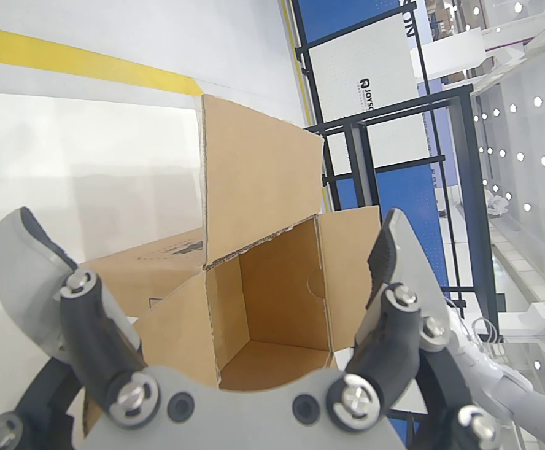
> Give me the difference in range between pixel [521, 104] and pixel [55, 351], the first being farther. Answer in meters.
4.32 m
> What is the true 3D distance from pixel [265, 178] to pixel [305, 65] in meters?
3.15 m
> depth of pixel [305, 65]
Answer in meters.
2.96 m
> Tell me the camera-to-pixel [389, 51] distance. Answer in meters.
2.62 m
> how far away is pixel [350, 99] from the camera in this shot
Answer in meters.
2.86 m
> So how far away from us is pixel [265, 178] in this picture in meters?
0.27 m
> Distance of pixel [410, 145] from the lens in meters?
2.79 m
